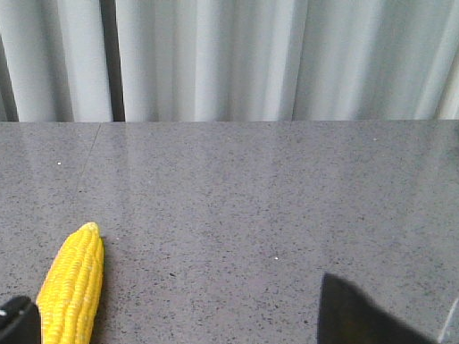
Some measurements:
Give me the range from the camera to the corn. (in cm) Use a full sentence. The z-distance from the camera to the corn is 33.4 cm.
Which way is the corn from the fingertips, left or right, and how far (cm)? Use a full sentence. The horizontal offset in the image from the tool tip to the corn is 8.5 cm left.
